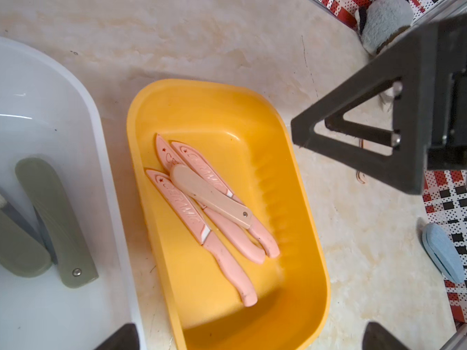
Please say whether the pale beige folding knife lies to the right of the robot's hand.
no

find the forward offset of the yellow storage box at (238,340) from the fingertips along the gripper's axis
That'd be 3.6 in.

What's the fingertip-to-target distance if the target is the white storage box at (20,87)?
I'd put it at 8.4 in.

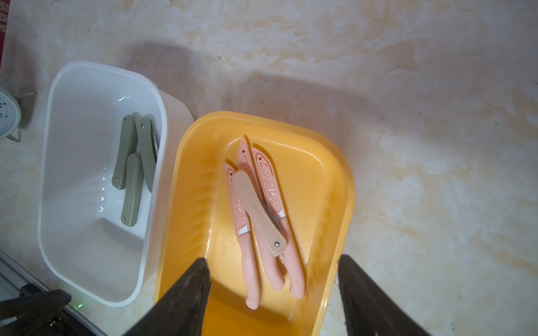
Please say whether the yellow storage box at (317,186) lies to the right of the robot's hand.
yes

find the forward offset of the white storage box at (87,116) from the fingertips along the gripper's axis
That'd be 7.5 in.

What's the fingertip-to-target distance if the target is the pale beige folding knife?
I'd put it at 5.4 in.

